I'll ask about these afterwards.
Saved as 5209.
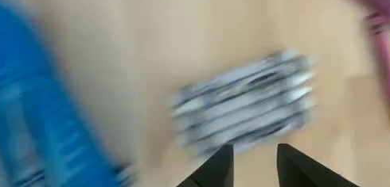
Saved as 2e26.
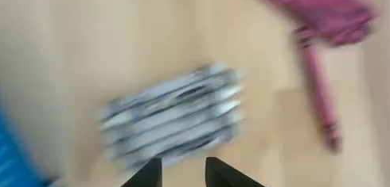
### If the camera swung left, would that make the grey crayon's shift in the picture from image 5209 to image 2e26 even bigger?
No

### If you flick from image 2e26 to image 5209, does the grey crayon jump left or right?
Right

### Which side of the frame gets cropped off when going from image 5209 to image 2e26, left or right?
Left

